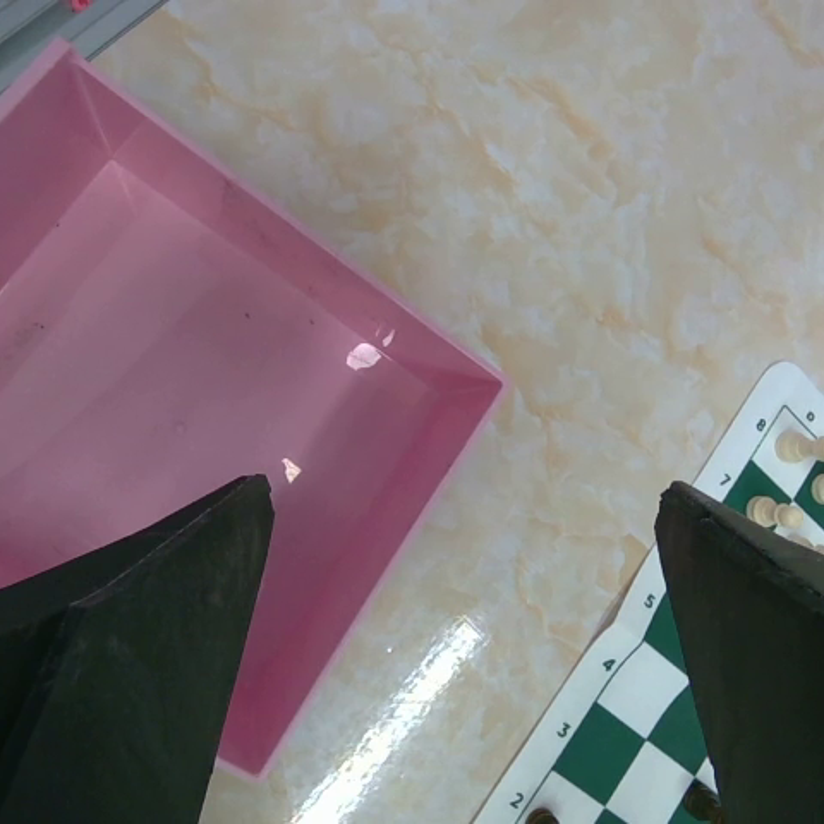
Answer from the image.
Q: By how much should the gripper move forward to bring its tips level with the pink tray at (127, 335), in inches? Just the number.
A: 4.1
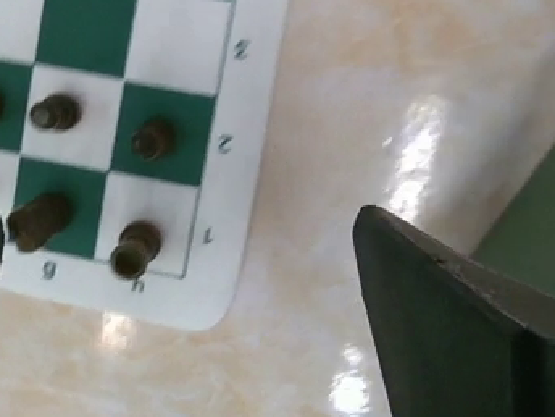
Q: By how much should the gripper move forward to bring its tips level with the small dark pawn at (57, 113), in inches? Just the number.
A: 2.9
